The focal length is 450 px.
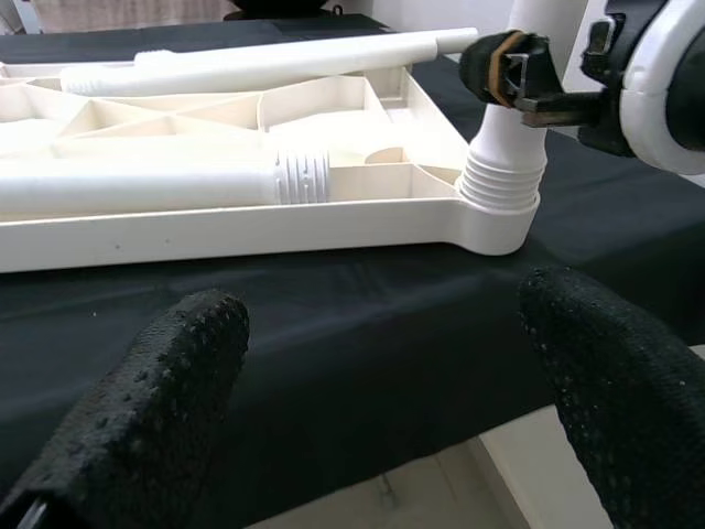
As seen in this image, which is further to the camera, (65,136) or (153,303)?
(65,136)

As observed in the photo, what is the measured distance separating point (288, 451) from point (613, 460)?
18.8cm

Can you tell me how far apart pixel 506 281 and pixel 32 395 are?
23.8 cm

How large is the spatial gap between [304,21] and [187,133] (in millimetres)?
543

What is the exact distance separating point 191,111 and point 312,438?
0.291 m

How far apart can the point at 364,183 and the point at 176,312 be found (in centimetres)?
22.2

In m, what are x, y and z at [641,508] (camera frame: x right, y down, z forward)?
(0.041, 0.035, 0.065)

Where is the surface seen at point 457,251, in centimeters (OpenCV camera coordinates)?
(6.1, -0.8, 27.4)

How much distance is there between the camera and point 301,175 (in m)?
0.253

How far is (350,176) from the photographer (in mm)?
287

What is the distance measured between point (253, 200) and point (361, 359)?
0.107 m

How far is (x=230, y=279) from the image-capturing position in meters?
0.253

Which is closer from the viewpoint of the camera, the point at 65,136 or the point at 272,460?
the point at 272,460

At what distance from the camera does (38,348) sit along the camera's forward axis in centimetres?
21.4

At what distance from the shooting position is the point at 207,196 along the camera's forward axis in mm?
251

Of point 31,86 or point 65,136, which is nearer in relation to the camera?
point 65,136

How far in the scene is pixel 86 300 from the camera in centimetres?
23.9

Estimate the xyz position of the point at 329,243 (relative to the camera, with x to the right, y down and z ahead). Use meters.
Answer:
(-0.016, -0.013, 0.264)

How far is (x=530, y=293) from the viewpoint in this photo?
0.315ft

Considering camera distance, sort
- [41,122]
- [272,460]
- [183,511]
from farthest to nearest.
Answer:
1. [41,122]
2. [272,460]
3. [183,511]

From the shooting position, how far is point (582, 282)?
0.280 feet

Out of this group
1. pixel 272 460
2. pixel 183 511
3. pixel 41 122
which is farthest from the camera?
pixel 41 122

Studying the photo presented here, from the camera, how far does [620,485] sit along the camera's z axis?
6.9 centimetres
